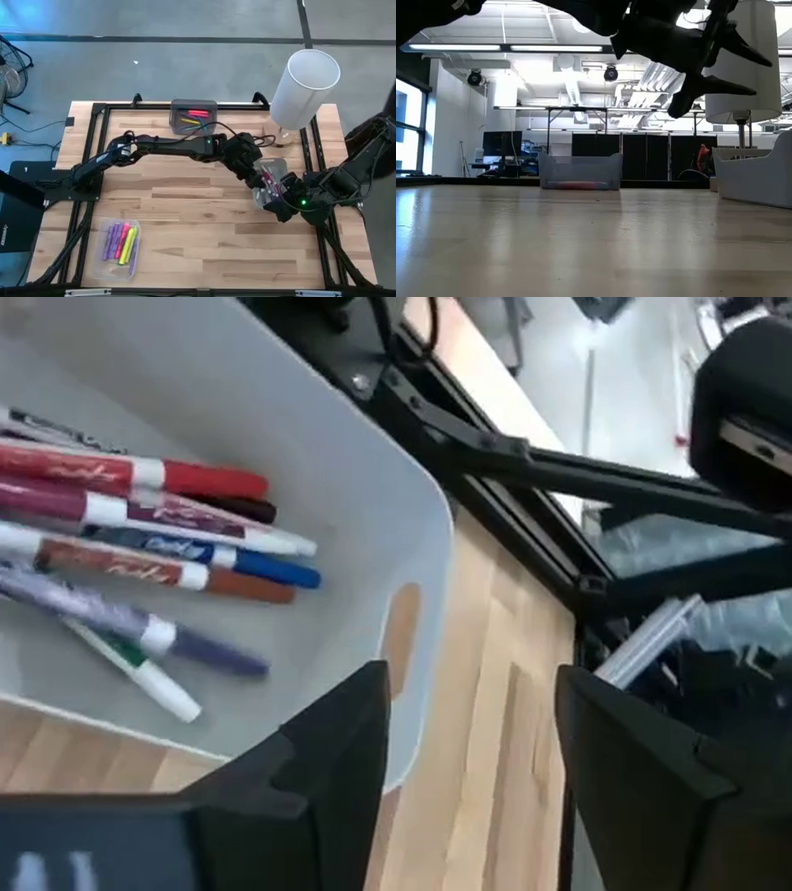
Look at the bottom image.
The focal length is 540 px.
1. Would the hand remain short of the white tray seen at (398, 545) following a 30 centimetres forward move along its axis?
nope
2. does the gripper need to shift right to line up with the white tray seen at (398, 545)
nope
